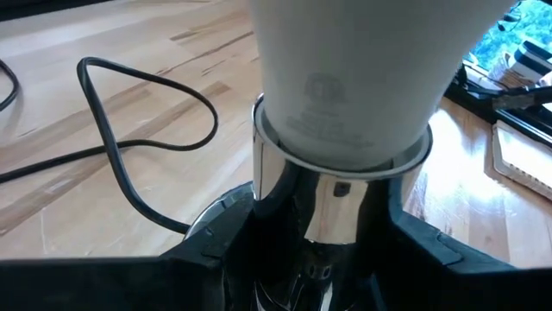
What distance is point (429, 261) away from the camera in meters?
0.06

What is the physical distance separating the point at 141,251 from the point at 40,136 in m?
0.12

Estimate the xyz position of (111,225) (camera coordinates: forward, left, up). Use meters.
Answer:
(0.182, 0.109, -0.043)

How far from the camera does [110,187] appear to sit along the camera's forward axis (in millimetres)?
197

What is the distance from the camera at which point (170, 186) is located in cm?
21.2

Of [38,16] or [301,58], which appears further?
[38,16]

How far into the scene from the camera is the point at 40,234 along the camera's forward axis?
0.543ft

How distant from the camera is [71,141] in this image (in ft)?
0.69

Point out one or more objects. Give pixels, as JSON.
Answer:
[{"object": "black cord", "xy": [129, 142]}]

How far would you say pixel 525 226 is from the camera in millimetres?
316

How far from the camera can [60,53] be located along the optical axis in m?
0.26

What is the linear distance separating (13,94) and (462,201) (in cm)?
43.7

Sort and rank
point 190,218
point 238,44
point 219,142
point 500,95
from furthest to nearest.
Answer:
1. point 500,95
2. point 238,44
3. point 219,142
4. point 190,218

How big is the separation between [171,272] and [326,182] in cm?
3.5

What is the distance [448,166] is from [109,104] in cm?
38.0

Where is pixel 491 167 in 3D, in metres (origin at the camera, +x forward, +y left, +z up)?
(0.375, -0.288, -0.012)

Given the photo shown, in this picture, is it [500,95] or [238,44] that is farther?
[500,95]

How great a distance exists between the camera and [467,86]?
46.8cm
